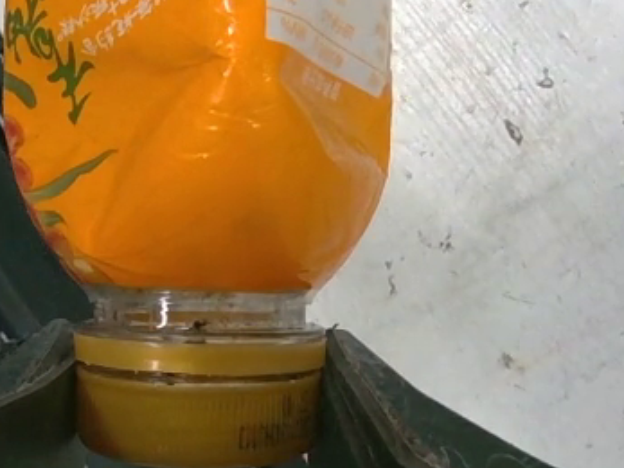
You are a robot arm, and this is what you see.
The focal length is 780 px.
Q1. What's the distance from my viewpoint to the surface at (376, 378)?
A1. 4.4 inches

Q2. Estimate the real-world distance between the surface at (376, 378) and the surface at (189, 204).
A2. 1.4 inches

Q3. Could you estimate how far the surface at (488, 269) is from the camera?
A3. 13.4 inches

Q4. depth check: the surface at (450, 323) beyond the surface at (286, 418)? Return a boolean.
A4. True

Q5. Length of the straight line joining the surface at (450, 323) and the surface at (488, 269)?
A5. 1.1 inches

